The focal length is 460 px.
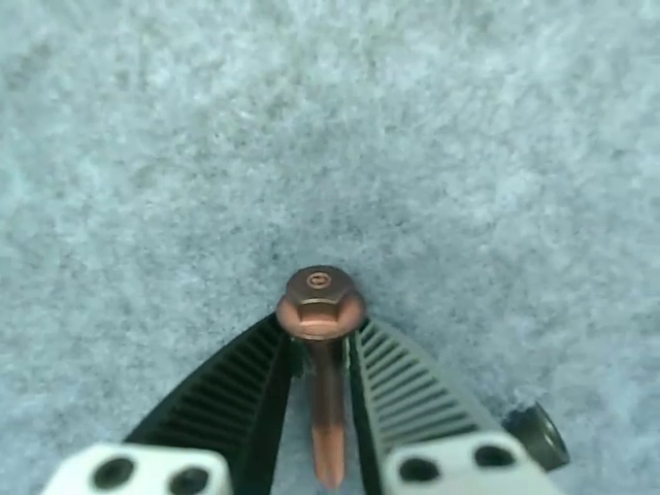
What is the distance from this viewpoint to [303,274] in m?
0.108

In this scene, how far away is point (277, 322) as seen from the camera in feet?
0.380

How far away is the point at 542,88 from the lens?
3.40 inches

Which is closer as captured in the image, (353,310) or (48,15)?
(48,15)

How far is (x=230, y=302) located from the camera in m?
0.109

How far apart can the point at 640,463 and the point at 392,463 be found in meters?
0.104

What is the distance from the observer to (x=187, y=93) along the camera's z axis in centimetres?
8.8

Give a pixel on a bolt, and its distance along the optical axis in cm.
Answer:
(321, 310), 10.3 cm

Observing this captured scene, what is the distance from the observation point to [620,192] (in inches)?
3.77

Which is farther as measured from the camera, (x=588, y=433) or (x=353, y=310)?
(x=588, y=433)

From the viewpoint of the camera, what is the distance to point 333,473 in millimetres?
129

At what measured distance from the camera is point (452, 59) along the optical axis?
0.084m

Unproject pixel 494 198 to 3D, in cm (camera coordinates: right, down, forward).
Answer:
(3.4, -1.0, 9.7)

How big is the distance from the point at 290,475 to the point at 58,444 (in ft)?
0.220

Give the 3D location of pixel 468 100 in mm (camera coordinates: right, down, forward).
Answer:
(26, -27, 87)

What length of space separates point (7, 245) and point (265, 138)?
6.2 centimetres

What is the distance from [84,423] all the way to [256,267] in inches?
2.73

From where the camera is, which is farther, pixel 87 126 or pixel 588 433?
pixel 588 433
